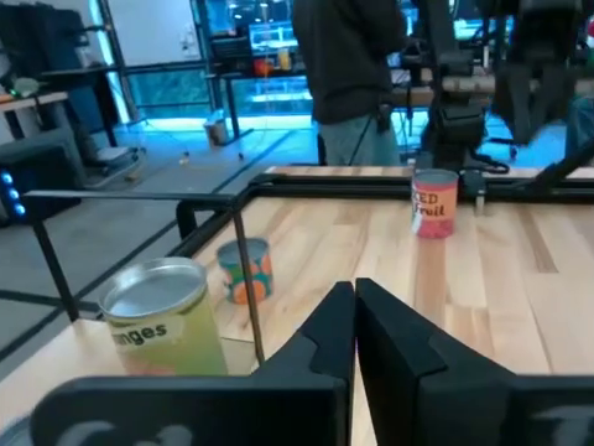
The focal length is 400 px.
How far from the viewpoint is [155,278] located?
27.4 centimetres

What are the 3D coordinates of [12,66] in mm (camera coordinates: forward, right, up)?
(3758, -2587, 1428)

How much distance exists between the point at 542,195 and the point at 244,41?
14.552 feet

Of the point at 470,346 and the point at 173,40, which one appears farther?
the point at 173,40

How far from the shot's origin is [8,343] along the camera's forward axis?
1888 mm

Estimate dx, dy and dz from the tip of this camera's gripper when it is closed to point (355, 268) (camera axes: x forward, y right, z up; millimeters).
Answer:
(413, 62, -39)

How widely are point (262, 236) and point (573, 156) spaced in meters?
0.508

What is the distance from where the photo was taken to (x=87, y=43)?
437.0 cm

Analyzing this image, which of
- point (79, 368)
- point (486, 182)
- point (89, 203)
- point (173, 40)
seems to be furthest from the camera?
point (173, 40)

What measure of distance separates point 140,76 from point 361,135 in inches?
185.02

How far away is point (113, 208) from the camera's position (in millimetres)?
3380

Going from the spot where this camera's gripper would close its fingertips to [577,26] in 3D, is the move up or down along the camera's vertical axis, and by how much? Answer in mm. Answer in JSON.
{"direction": "up", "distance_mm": 194}

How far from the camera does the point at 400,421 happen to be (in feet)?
0.221

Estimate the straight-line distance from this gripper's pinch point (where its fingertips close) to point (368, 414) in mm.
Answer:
251

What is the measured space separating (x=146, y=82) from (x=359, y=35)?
4.657 metres

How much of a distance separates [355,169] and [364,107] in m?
0.331

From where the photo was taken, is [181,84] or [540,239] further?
[181,84]

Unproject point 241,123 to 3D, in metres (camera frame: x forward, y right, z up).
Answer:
(5.177, -0.696, 1.272)

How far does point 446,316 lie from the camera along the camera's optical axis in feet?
1.363

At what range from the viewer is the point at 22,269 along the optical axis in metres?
2.543

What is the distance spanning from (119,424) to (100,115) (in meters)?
4.978

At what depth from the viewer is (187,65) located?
15.626ft

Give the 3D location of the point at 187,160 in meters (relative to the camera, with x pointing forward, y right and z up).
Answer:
(4.245, -1.136, 0.651)

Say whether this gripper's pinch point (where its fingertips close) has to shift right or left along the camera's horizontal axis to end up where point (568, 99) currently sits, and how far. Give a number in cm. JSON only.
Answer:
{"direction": "right", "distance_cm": 23.2}

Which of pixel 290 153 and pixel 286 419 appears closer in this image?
pixel 286 419

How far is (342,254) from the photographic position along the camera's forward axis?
55.6 cm

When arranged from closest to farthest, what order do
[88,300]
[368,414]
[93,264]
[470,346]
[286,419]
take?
1. [286,419]
2. [368,414]
3. [470,346]
4. [88,300]
5. [93,264]
